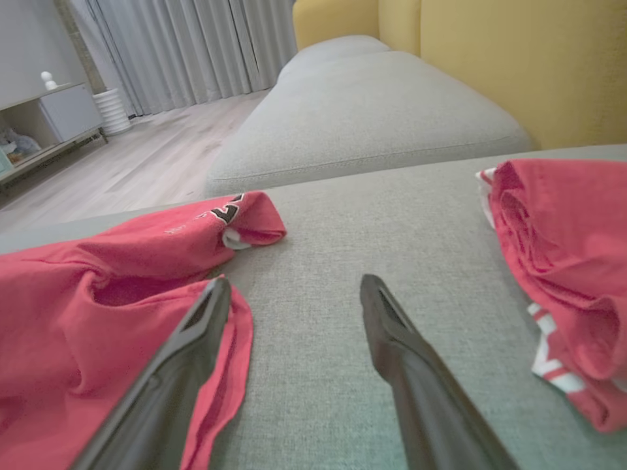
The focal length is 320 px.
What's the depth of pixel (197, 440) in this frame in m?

about 0.13 meters

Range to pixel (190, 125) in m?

about 2.64 meters

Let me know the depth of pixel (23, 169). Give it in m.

about 1.91 meters

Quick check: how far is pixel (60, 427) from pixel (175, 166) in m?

about 1.83 meters

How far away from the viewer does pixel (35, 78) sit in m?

about 2.36 meters

